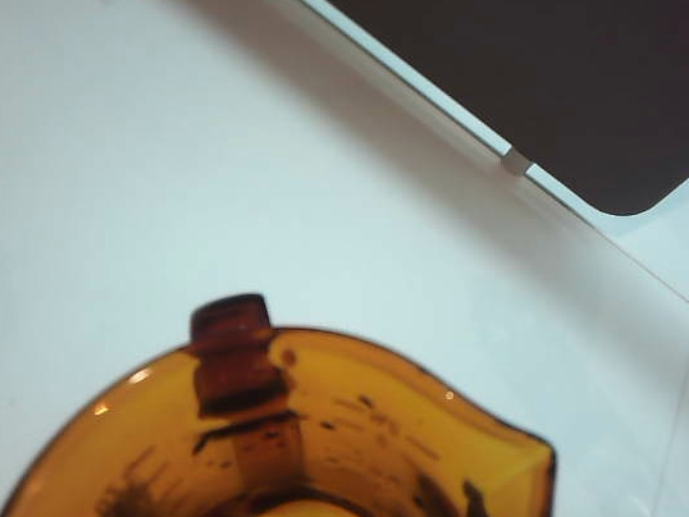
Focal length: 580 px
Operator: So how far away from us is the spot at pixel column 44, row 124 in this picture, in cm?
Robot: 35.8 cm
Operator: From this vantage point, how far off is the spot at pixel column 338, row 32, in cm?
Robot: 53.0 cm
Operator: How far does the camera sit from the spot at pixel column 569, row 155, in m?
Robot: 0.461 m
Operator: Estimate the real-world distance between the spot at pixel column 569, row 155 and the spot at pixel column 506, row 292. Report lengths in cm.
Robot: 13.0 cm
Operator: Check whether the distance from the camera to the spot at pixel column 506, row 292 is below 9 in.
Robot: no
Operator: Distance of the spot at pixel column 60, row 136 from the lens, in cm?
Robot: 35.7 cm
